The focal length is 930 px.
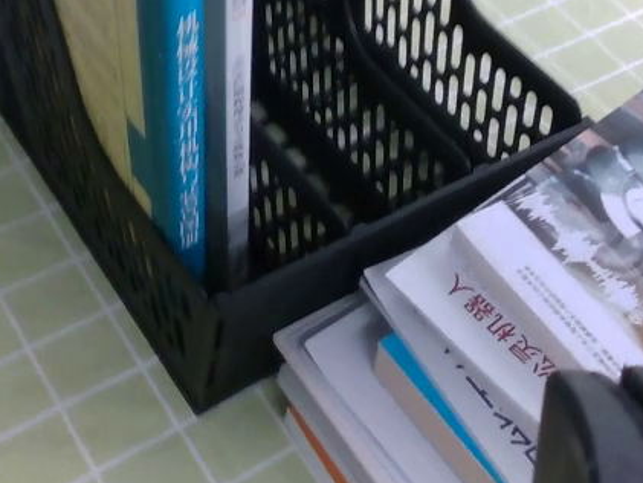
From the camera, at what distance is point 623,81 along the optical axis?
2.395 feet

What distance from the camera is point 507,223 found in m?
0.458

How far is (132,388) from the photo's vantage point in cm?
50.8

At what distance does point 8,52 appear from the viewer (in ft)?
1.727

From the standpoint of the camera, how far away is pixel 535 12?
765 millimetres

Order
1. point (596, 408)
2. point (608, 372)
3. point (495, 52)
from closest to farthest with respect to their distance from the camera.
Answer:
1. point (596, 408)
2. point (608, 372)
3. point (495, 52)

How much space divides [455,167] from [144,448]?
23.0 centimetres

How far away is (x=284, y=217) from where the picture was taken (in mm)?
513

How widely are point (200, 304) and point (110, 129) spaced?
0.307 ft

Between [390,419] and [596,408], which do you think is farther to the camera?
[390,419]

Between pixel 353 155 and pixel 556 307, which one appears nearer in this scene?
pixel 556 307

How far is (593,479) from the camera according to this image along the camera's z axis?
8.9 cm

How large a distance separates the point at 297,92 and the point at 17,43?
7.61 inches

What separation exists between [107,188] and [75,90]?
56 mm

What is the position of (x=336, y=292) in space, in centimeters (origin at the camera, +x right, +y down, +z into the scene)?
(0.8, 2.6, 48.2)

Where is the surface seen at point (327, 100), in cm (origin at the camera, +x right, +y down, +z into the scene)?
(0.4, -9.3, 60.9)

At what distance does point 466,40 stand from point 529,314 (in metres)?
0.225

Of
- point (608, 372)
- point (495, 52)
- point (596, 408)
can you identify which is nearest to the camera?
point (596, 408)

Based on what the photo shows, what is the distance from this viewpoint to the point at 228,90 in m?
0.373

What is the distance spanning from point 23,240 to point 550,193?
0.306m

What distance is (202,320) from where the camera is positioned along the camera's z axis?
1.436ft

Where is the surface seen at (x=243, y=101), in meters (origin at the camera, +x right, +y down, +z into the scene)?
(-0.033, -0.059, 0.387)
